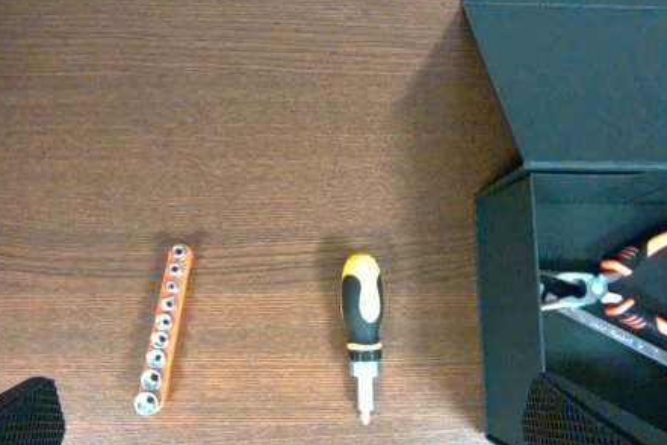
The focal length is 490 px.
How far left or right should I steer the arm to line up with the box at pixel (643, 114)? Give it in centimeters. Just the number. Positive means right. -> +24.0
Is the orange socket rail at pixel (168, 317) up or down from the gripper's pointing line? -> down
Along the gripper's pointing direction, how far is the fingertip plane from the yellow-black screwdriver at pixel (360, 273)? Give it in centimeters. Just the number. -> 22.5
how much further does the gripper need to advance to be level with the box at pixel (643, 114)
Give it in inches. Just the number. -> 10.5
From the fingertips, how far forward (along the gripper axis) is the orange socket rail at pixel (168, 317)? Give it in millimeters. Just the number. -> 215
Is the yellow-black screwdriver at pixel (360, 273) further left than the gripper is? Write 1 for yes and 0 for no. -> 0
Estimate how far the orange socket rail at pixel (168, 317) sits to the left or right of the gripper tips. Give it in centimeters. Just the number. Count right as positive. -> -9.1
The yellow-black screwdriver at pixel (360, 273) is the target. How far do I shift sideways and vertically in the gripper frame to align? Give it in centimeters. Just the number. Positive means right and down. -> +4.5, +10.8
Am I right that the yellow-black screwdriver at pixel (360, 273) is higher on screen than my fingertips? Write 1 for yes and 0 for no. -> 1
